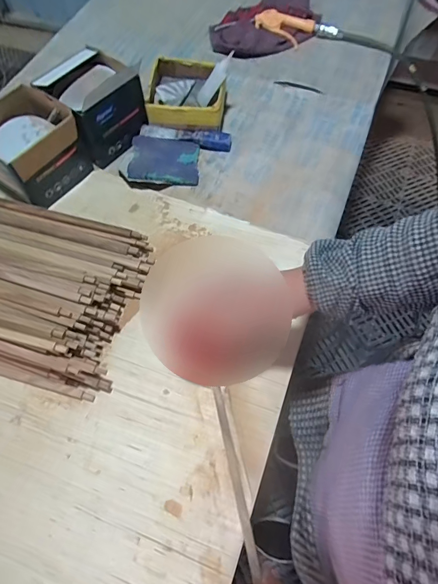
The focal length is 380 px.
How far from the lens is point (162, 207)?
25.12 inches

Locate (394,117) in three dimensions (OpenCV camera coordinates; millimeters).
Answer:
(755, -751, 1616)

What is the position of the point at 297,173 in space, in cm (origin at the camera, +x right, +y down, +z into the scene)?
(13.6, -20.6, 65.6)

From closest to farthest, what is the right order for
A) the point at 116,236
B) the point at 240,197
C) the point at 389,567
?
the point at 389,567 < the point at 116,236 < the point at 240,197

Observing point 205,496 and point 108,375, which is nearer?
point 205,496

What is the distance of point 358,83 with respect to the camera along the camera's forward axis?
755mm

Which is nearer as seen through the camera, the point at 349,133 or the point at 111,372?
the point at 111,372

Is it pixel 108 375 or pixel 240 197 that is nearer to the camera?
pixel 108 375

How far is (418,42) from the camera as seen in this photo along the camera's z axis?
1.406 metres

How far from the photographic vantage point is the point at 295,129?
2.360 ft

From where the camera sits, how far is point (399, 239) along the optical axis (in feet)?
1.112

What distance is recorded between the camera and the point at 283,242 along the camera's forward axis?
60.0cm

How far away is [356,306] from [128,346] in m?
0.314

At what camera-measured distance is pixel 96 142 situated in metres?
0.645

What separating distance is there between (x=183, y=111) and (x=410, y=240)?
0.488 metres

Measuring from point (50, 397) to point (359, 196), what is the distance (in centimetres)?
139.2

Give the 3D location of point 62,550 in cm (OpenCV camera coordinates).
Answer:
(-17.6, 29.0, 42.2)

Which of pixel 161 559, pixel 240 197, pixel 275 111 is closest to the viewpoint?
pixel 161 559

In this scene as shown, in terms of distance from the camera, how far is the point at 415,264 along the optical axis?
32.7 centimetres

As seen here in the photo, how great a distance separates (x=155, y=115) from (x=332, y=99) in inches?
13.74

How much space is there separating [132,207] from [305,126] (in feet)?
1.203

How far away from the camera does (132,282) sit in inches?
21.49

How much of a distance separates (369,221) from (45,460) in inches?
54.02
